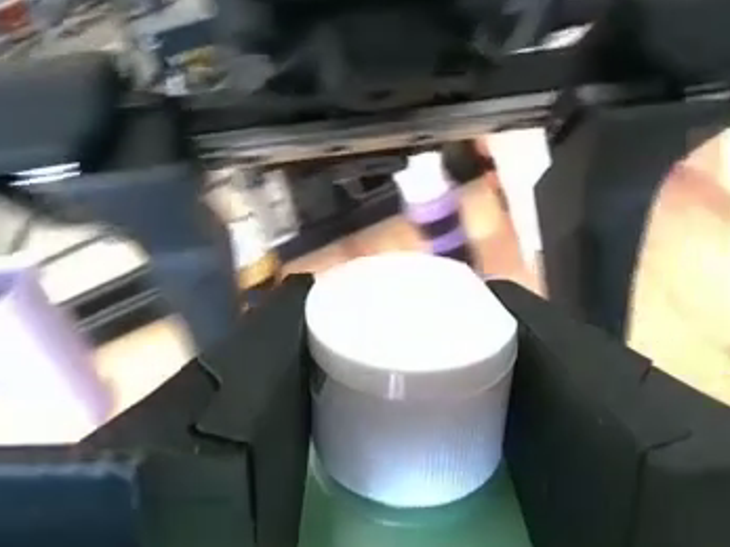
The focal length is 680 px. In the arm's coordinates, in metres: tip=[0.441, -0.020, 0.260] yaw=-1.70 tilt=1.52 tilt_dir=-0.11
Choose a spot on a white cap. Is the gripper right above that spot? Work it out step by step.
White cap: at (346, 402)
Spot straight below the gripper: (401, 306)
Offset right in the picture ≈ -0.007 m
Offset up in the picture ≈ -0.027 m
Picture right, in the arm's axes = (cos(yaw), sin(yaw)) = (cos(-1.70), sin(-1.70)) = (-0.129, -0.992)
Picture up, in the arm's axes = (-sin(yaw), cos(yaw)) = (0.992, -0.129)
Move = offset right × picture right + offset up × picture up = -0.007 × (-0.129, -0.992) + (-0.027) × (0.992, -0.129) = (-0.026, 0.010) m
New position = tip + move = (0.441, -0.020) + (-0.026, 0.010) = (0.415, -0.010) m
Distance to move = √((-0.026)² + 0.010²) = 0.028 m
Lined up (within 0.02 m)? 0.028 ≥ 0.02, so no
